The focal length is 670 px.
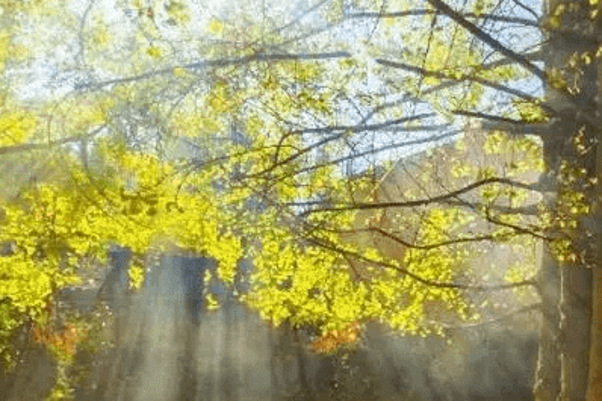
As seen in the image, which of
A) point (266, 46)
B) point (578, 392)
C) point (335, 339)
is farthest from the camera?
point (335, 339)

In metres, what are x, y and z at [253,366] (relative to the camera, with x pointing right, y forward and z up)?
(-1.31, 18.99, -4.77)

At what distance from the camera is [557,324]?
30.5 ft

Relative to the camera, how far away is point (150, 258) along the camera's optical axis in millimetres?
20845

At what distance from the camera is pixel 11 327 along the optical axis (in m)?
17.7

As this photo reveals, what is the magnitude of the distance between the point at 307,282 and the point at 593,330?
3.92m

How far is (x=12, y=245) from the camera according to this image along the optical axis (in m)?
15.6

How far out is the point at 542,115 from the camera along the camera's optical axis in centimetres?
875

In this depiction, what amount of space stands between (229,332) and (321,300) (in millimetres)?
10533

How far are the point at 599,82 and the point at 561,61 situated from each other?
4.39ft

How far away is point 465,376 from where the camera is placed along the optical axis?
18.4m

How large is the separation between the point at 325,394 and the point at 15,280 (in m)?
8.75

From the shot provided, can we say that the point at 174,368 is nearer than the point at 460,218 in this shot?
No

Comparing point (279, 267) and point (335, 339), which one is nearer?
point (279, 267)

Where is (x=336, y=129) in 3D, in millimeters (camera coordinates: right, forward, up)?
(373, 6642, 653)

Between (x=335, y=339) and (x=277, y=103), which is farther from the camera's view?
(x=335, y=339)

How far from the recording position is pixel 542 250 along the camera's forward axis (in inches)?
375

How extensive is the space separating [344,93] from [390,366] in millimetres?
13323

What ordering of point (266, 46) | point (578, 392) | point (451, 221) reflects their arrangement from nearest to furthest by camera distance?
point (266, 46)
point (578, 392)
point (451, 221)

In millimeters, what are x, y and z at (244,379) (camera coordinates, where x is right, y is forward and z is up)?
(-1549, 18792, -5060)

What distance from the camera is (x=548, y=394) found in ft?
30.1

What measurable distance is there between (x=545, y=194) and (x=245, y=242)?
533 centimetres

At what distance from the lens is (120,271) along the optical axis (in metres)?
21.0
